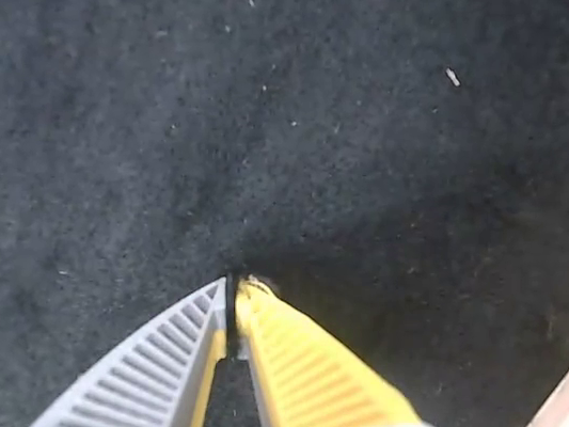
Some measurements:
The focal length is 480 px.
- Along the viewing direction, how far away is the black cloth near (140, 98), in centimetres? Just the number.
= 11.1
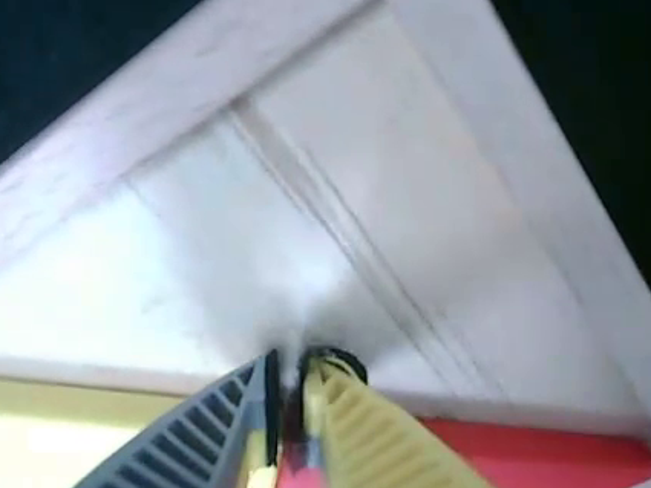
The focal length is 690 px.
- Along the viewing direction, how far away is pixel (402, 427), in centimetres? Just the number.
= 10.3
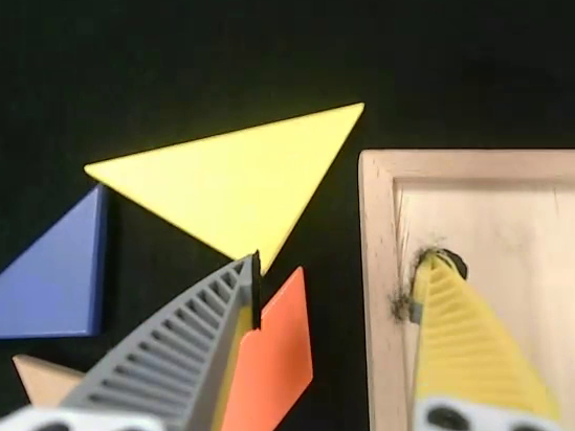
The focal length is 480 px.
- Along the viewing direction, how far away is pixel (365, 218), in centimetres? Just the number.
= 15.3
